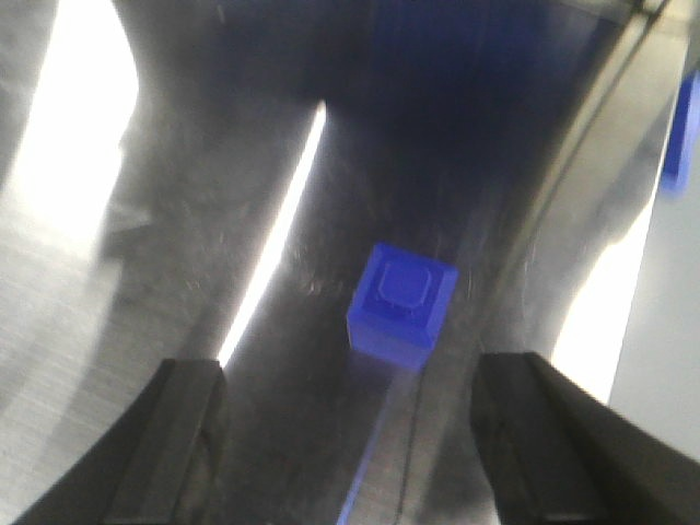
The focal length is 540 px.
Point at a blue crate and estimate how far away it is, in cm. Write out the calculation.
Position in the image: (397, 312)
Opposite edges: (356, 291), (442, 322)
Size in pixels = √((442 − 356)² + (322 − 291)²) = 91 px
Actual size ≈ 4.5 cm
Distance from the camera = focal length × actual size / size in pixels = 540 × 4.5 / 91 = 26.7 cm
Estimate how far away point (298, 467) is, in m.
0.302
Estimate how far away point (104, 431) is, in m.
0.309
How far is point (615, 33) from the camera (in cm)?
43.7
